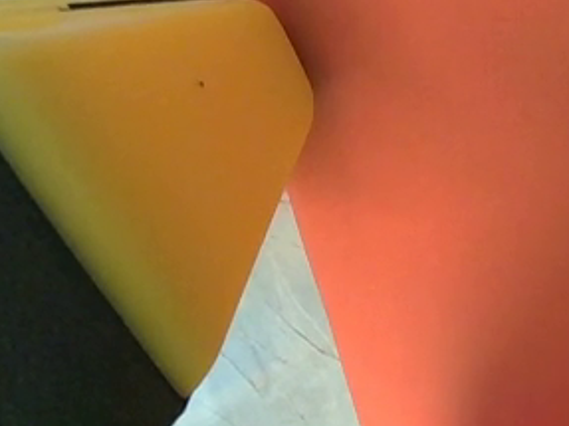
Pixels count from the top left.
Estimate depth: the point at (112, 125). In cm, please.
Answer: around 7 cm
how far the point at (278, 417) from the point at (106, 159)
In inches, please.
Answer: around 3 in
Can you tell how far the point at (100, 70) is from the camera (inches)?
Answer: around 3 in
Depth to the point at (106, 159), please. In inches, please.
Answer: around 3 in
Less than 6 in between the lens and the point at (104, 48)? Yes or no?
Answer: yes
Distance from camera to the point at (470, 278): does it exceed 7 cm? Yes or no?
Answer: yes
